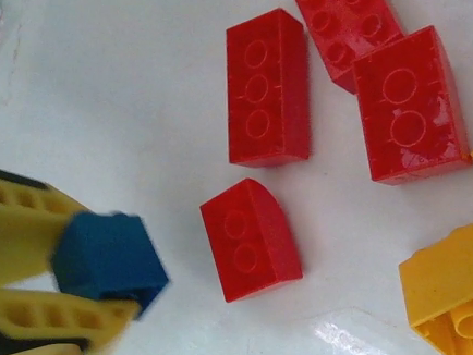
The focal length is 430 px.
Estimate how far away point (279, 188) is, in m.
0.207
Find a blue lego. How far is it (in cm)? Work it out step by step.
Position in the image: (105, 258)
Edges: (59, 241), (165, 275)
Apparent size = sqrt((165 - 59)^2 + (275 - 241)^2) = 111 px
Physical size ≈ 4.7 cm
Distance = focal length * physical size / apparent size = 430 * 4.7 / 111 = 18.2 cm
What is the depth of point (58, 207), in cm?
19.1
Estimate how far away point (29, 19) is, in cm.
36.0
